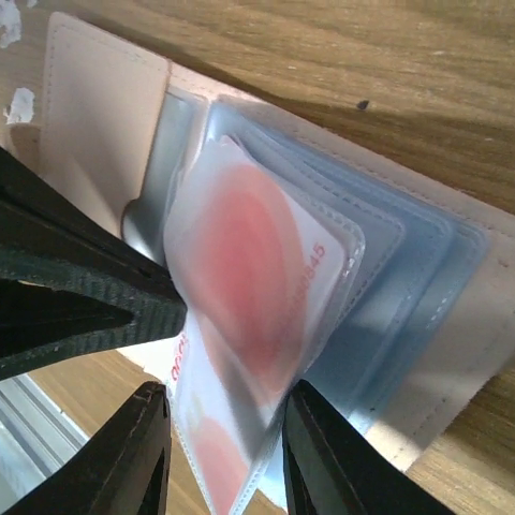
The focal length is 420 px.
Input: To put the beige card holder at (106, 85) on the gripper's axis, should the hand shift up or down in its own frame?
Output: Up.
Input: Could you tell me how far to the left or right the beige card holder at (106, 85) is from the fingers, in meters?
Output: Left 0.040 m.
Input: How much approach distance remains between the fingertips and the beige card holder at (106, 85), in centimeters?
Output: 8.0 cm.
